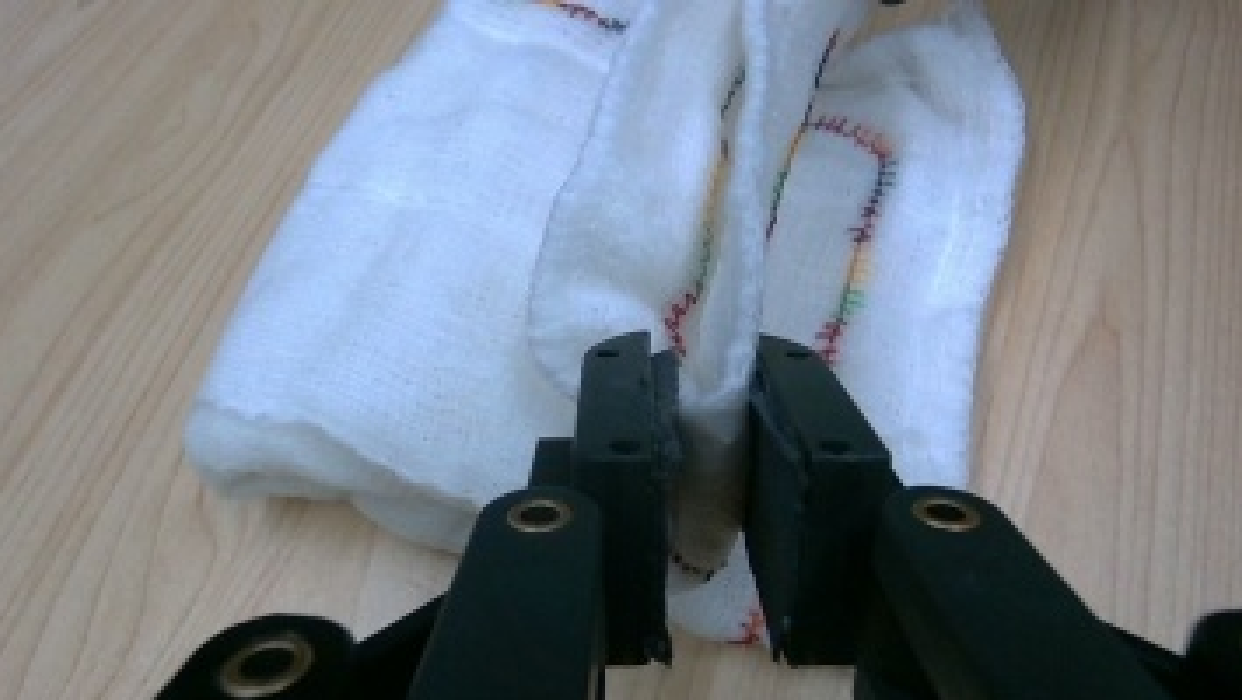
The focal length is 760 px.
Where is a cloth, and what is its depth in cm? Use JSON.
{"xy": [697, 173], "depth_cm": 11.1}
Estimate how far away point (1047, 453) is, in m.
0.141
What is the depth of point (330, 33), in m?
0.215
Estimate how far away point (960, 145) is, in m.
0.159
